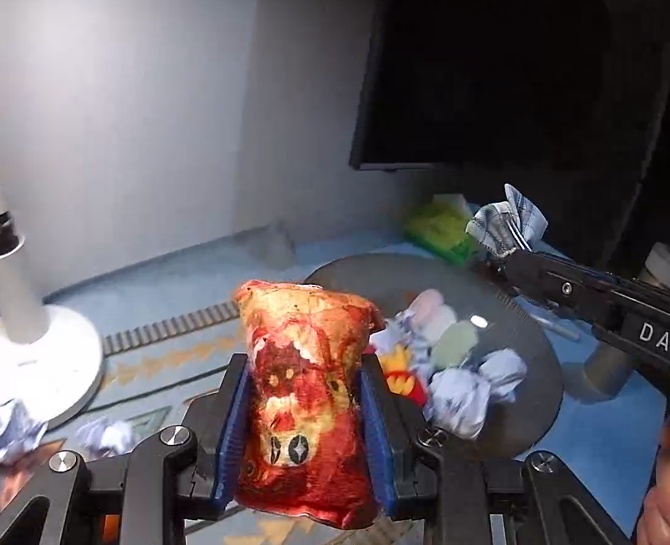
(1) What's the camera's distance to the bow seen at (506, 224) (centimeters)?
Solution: approximately 18.9cm
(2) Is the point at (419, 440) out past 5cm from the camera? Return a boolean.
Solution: true
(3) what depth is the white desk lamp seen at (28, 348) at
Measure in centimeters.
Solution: approximately 27.0cm
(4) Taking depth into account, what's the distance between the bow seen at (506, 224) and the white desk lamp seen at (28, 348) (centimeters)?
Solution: approximately 40.5cm
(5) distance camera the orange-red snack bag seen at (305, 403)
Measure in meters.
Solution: approximately 0.097m
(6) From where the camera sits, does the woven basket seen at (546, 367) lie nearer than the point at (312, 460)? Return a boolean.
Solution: false
